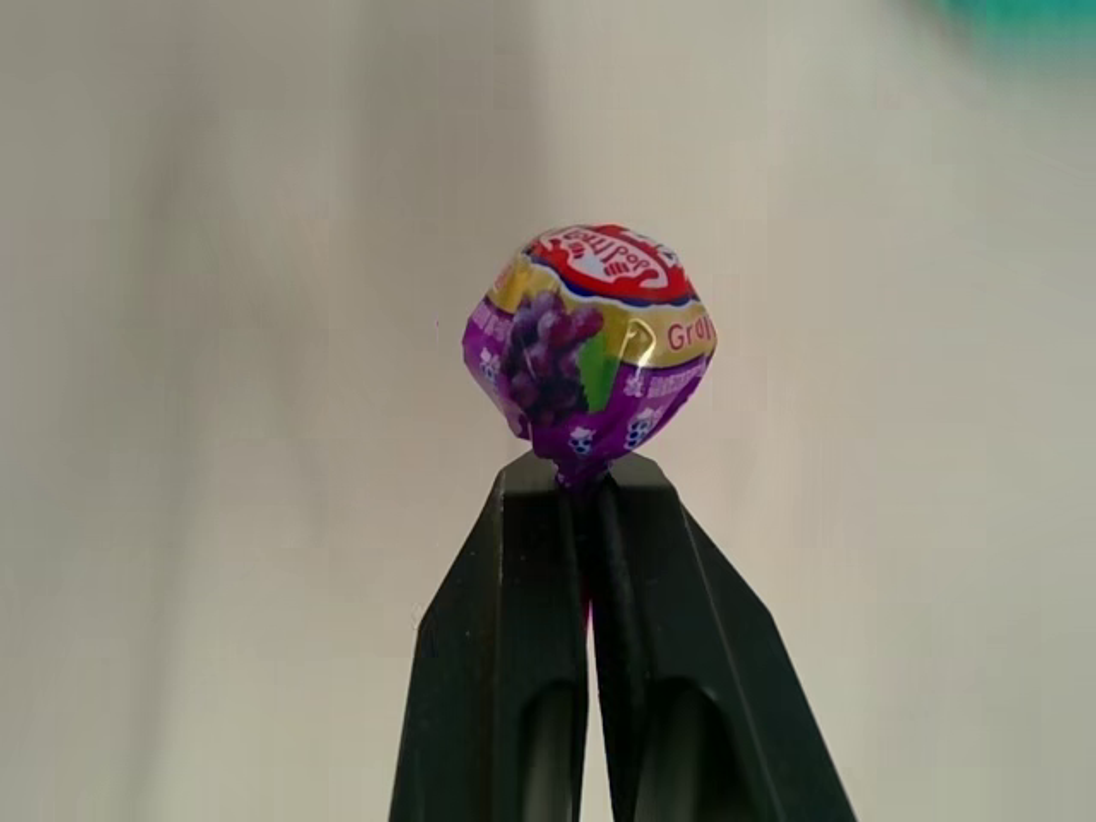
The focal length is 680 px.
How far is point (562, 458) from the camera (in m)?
0.077
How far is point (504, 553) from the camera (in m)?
0.069
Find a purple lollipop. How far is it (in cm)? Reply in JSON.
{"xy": [588, 353], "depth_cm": 7.3}
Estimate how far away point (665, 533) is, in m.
0.072
